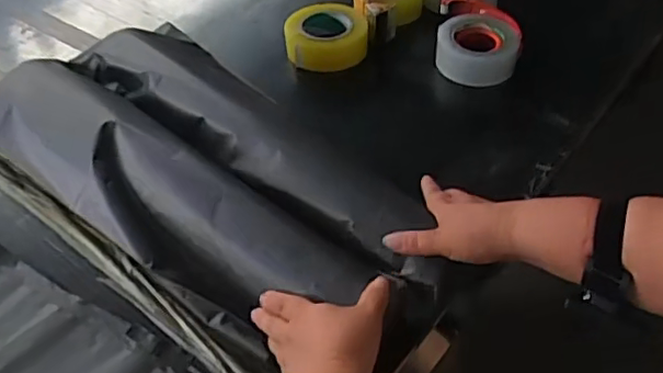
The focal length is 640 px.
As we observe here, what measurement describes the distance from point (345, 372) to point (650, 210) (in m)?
0.266

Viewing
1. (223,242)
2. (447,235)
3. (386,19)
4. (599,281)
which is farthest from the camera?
(386,19)

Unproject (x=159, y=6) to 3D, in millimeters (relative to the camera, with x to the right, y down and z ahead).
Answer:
(-297, -313, 1113)

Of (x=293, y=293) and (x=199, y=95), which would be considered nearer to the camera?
(x=293, y=293)

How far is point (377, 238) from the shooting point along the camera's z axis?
24.21 inches

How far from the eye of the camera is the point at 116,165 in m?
0.705

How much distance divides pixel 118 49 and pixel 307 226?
16.44 inches

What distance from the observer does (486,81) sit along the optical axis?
2.919 ft

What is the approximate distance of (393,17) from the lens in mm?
970

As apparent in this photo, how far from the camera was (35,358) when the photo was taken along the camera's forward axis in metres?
0.646

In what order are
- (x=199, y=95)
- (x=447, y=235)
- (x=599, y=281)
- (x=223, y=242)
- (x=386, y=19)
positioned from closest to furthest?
(x=599, y=281) → (x=447, y=235) → (x=223, y=242) → (x=199, y=95) → (x=386, y=19)

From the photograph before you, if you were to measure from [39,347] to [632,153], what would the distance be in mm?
705

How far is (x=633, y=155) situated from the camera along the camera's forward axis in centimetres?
78.1

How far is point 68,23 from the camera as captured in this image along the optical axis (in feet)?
3.479

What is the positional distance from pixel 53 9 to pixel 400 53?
582mm

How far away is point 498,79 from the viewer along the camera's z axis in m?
0.891

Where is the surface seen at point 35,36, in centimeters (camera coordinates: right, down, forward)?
(-47.7, -24.3, 105.3)

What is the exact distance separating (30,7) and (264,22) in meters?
0.397

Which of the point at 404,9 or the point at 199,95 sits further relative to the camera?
the point at 404,9

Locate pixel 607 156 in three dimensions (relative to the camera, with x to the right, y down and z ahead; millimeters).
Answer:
(347, -38, 780)

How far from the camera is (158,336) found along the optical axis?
25.52 inches

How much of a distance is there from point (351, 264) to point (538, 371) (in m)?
0.595

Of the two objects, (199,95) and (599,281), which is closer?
(599,281)
